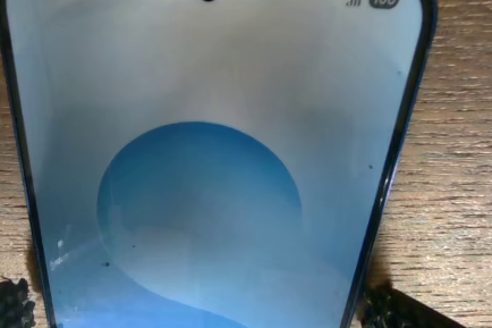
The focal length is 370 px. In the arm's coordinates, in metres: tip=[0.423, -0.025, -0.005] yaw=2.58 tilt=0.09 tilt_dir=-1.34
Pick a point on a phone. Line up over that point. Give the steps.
Phone: at (213, 84)
Going straight down, the gripper lands at: (202, 304)
Gap right in the image ≈ 0.002 m
Gap up in the image ≈ 0.057 m
Image right, in the arm's axes = (cos(yaw), sin(yaw)) = (cos(2.58), sin(2.58)) = (-0.846, 0.533)
Image up, in the arm's axes = (-sin(yaw), cos(yaw)) = (-0.533, -0.846)
Move = gap right * image right + gap up * image up = 0.002 * (-0.846, 0.533) + 0.057 * (-0.533, -0.846) = (-0.032, -0.047) m
Goal = tip + move = (0.423, -0.025) + (-0.032, -0.047) = (0.391, -0.072) m
Distance to move = sqrt((-0.032)^2 + (-0.047)^2) = 0.057 m
Lined up to begin with (within 0.02 m)? 0.057 >= 0.02, so no
